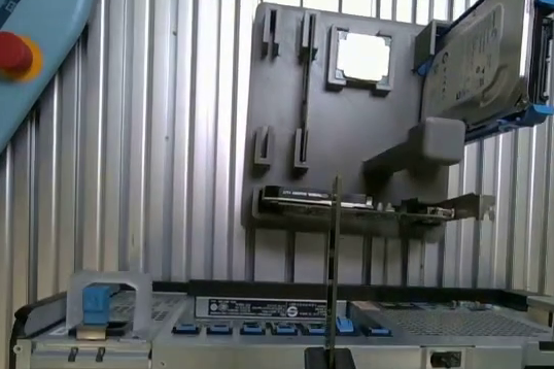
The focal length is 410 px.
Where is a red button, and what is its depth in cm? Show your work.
Location: (7, 52)
Opposite edges: (5, 69), (13, 34)
Apparent size = sqrt((13 - 5)^2 + (69 - 34)^2) = 36 px
Real size: about 2.8 cm
Depth = focal length * real size / apparent size = 410 * 2.8 / 36 = 31.9 cm
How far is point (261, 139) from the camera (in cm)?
37.0
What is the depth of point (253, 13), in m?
0.39
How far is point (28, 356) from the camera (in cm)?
21.2
